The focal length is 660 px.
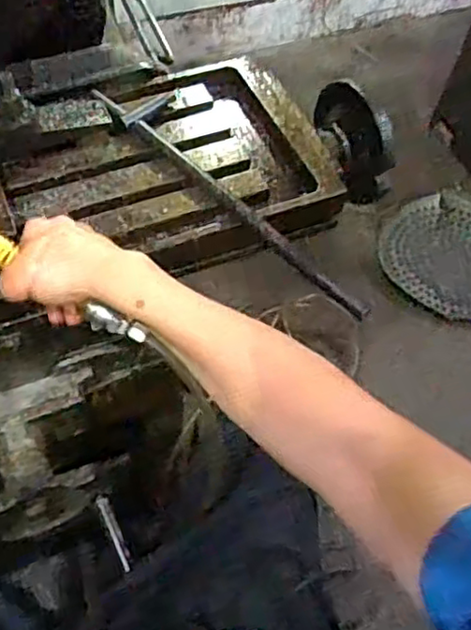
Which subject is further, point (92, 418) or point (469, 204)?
point (469, 204)

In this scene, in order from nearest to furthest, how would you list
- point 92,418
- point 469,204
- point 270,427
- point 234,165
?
point 270,427 < point 234,165 < point 92,418 < point 469,204

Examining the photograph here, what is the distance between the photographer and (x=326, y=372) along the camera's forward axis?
1.470 feet

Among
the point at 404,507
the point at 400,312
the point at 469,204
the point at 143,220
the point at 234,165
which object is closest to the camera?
the point at 404,507

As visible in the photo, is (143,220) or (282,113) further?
(282,113)

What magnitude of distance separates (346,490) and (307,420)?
0.045m

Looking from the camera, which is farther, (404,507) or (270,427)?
(270,427)

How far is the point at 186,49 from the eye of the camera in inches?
81.51

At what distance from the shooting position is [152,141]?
67.7cm

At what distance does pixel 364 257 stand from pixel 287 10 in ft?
3.089

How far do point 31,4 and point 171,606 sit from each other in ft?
2.391

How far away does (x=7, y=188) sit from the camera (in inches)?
25.01

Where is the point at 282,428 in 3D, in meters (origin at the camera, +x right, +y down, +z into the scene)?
(0.028, 0.070, 0.431)

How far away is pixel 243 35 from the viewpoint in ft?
6.908

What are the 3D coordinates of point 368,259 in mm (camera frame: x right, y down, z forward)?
(334, -147, 1703)

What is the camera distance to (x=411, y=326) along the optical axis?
1699 mm

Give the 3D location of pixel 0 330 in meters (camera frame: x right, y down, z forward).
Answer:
(-0.225, 0.014, 0.616)

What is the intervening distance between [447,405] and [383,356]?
0.182 metres

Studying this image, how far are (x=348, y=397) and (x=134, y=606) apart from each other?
1.139ft

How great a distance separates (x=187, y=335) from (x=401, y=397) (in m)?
1.365

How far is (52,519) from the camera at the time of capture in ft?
2.420

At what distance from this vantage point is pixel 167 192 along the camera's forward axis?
658 millimetres

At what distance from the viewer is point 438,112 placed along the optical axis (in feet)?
6.770
